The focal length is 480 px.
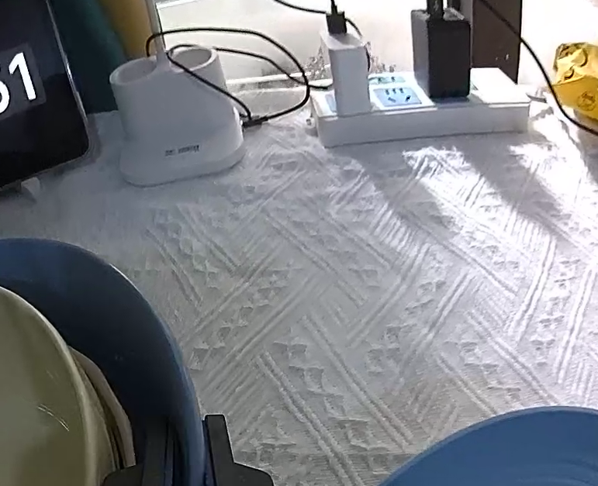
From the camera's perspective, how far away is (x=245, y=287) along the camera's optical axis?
273 mm

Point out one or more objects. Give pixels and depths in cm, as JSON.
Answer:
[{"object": "power strip", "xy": [416, 105], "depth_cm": 36.2}, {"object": "dark blue plate", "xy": [122, 306], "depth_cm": 12.7}]

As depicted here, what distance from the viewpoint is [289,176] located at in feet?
1.140

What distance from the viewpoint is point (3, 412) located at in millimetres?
121

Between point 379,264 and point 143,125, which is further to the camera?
point 143,125

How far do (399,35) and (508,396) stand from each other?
5.786 ft

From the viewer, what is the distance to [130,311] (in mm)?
125

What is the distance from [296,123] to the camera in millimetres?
403

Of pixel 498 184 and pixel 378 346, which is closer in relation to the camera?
pixel 378 346

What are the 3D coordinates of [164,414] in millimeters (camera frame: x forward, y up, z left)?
(106, -41, 32)

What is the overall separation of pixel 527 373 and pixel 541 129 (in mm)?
245

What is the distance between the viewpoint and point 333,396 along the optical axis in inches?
8.70

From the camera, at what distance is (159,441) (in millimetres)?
94

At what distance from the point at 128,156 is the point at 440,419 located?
11.94 inches

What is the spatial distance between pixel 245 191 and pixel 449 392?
19.8 centimetres

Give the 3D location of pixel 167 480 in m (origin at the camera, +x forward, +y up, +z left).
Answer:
(0.083, -0.047, 0.024)

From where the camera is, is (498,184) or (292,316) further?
(498,184)

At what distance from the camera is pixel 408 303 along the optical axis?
10.14 inches
